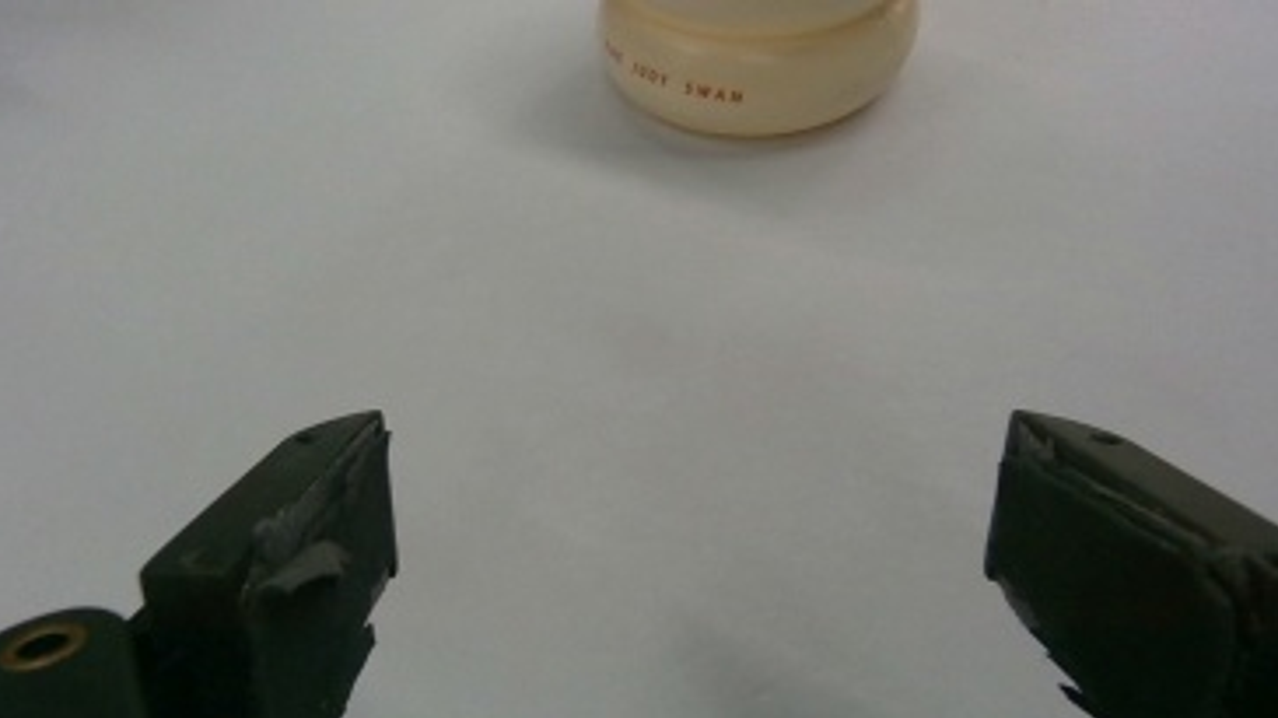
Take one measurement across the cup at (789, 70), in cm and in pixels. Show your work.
True size ≈ 8.8 cm
Edge pixels: (610, 70), (898, 70)
Size in the image = 898 - 610 = 288 px
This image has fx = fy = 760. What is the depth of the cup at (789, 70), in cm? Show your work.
Depth = focal length · true size / size in the image = 760 · 8.8 / 288 = 23.2 cm
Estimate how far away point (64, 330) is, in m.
0.216
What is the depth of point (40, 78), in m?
0.303
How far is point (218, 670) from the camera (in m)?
0.065
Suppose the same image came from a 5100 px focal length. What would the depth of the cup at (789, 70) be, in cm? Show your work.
Depth = focal length · true size / size in the image = 5100 · 8.8 / 288 = 155.8 cm
